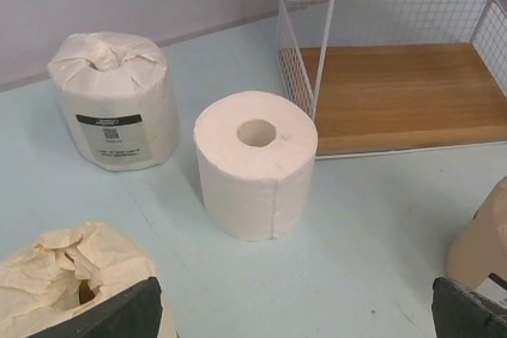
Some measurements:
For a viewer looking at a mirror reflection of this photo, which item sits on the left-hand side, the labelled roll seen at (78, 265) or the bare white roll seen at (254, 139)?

The bare white roll

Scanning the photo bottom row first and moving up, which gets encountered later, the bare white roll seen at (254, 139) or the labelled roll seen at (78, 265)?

The bare white roll

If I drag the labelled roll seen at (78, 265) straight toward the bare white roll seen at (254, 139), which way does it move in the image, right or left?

Right

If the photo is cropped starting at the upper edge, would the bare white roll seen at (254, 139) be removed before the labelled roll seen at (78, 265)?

Yes

